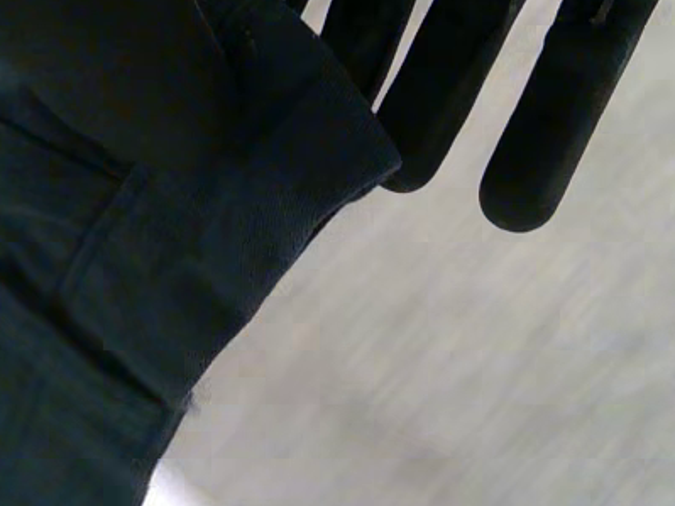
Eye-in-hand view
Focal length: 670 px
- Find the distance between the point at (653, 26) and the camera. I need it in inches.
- It's roughly 21.0 in from the lens.
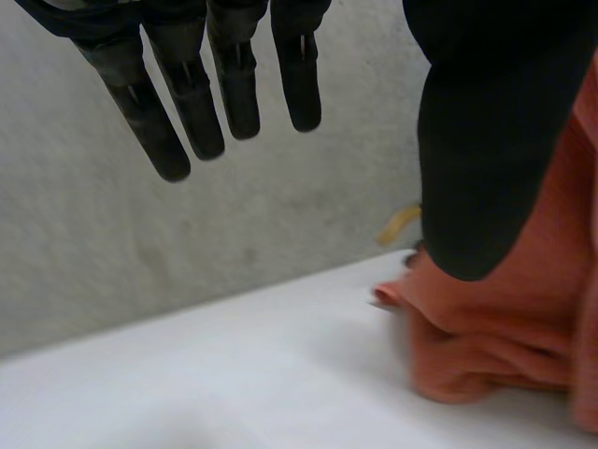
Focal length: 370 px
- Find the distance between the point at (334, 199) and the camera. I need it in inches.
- It's roughly 32.7 in from the lens.
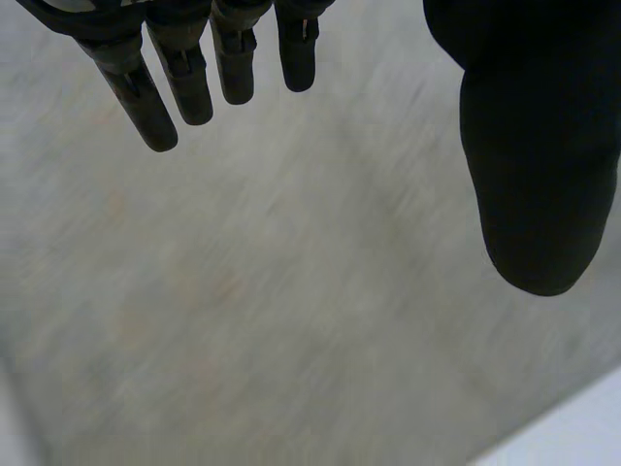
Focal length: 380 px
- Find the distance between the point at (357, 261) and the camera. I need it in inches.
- It's roughly 23.4 in from the lens.
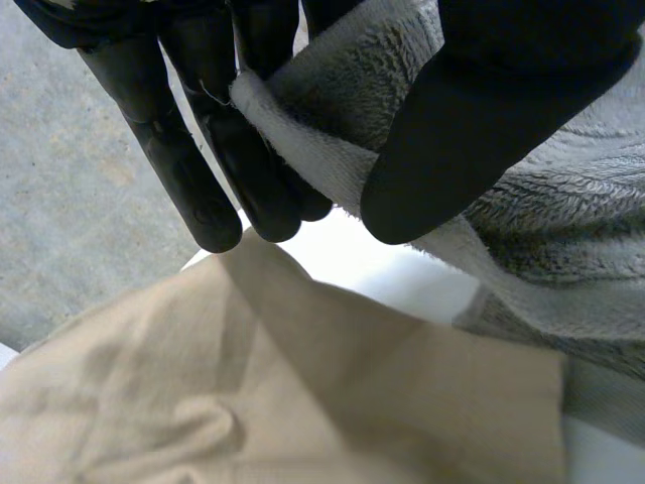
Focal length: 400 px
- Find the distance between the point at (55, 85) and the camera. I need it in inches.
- It's roughly 18.3 in from the lens.
